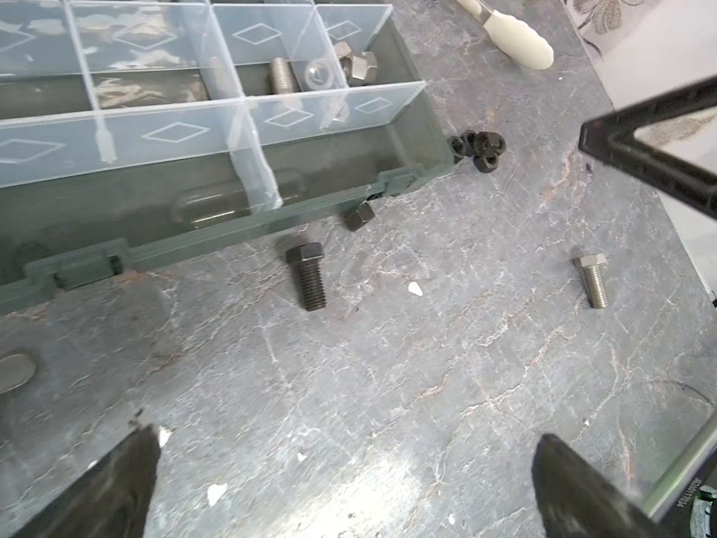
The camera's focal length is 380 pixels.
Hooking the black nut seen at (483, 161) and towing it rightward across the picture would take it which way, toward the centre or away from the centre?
away from the centre
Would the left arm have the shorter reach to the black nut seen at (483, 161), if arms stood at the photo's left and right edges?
no
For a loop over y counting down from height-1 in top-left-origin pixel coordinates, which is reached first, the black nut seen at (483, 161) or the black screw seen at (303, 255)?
the black screw
